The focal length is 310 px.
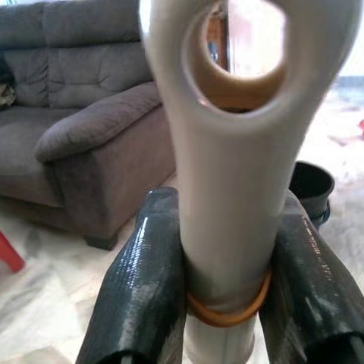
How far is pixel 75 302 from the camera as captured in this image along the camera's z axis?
41.88 inches

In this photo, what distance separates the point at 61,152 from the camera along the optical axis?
0.993 m

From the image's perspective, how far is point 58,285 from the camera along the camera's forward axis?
1139mm

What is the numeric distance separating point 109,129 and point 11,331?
0.713 m

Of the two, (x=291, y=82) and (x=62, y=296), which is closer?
(x=291, y=82)

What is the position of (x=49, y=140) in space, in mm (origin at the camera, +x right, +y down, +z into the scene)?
(-420, -131, 999)

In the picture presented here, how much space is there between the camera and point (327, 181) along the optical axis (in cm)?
108.6

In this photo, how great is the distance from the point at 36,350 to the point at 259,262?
1.102 metres

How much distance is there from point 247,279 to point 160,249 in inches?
0.76

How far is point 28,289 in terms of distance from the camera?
113.5 cm

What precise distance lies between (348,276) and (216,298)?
27 mm

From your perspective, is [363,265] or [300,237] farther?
[363,265]

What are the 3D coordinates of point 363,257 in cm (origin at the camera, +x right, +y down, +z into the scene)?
(64.2, 27.1, 106.7)

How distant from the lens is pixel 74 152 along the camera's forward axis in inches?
38.49

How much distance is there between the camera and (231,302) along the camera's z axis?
2.67 inches

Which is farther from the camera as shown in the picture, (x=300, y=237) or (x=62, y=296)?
(x=62, y=296)

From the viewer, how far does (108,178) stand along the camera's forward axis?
1.056 meters

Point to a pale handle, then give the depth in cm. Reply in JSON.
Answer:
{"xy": [235, 174], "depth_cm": 5.8}
